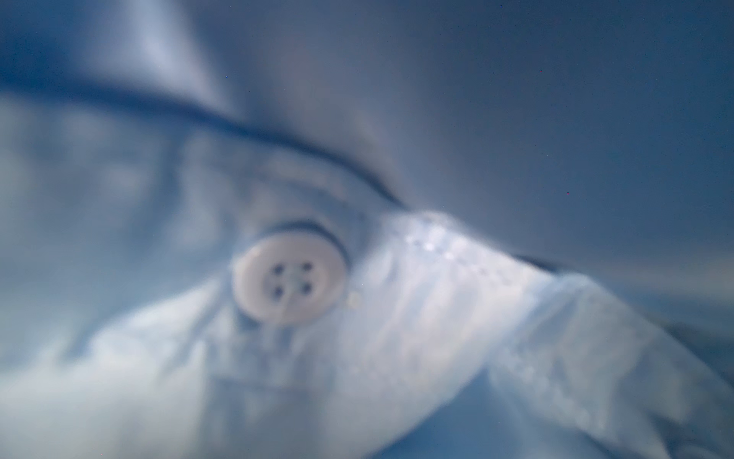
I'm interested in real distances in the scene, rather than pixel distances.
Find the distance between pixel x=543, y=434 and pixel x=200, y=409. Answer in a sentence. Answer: In the real scene, pixel x=543, y=434 and pixel x=200, y=409 are separated by 9.0 centimeters, point to point.
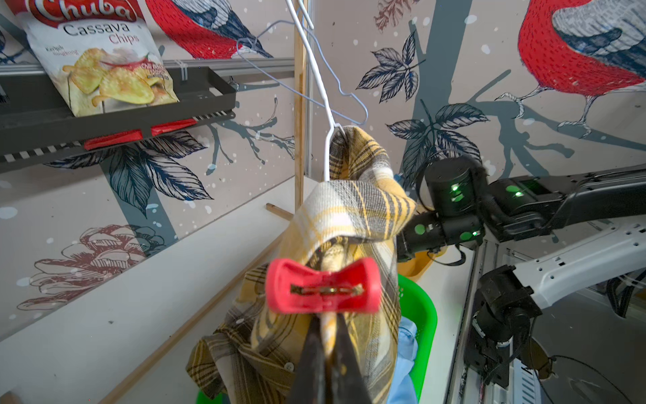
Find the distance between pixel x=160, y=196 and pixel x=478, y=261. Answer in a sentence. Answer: In the real scene, pixel x=160, y=196 and pixel x=478, y=261 are separated by 91.8 centimeters, point to point.
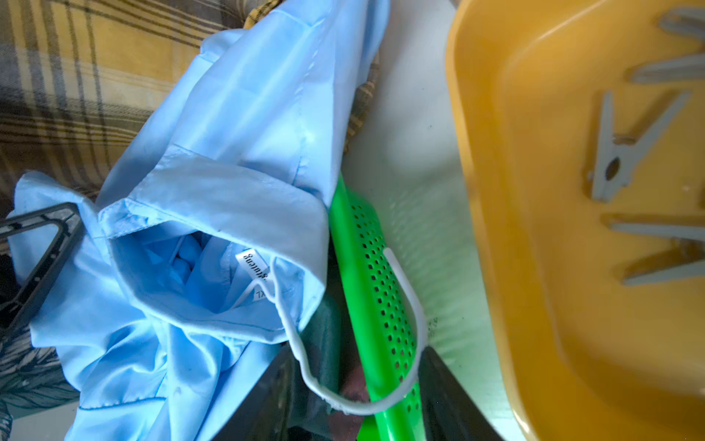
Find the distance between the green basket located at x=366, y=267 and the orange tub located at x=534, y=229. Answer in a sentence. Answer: In the real scene, the green basket located at x=366, y=267 and the orange tub located at x=534, y=229 are separated by 10.9 centimeters, point to point.
